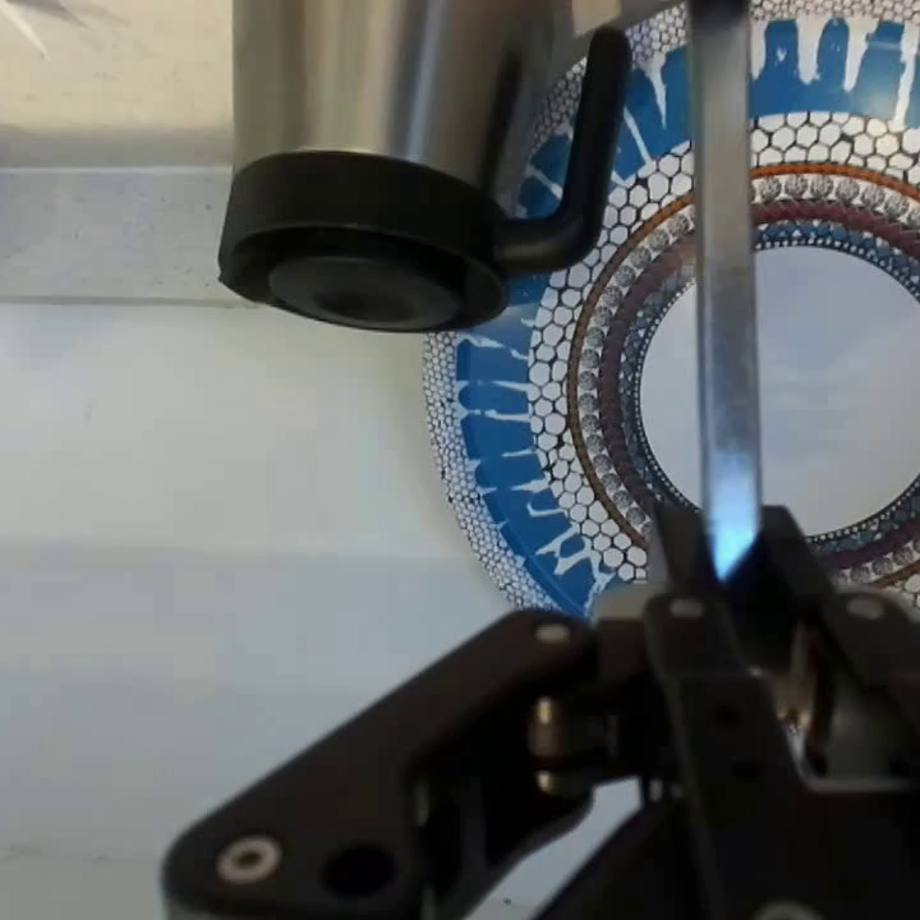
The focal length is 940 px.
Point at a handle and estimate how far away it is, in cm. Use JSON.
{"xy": [544, 244], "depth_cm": 41.1}
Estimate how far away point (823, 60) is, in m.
0.47
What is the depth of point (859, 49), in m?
0.47
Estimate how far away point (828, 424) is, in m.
0.53
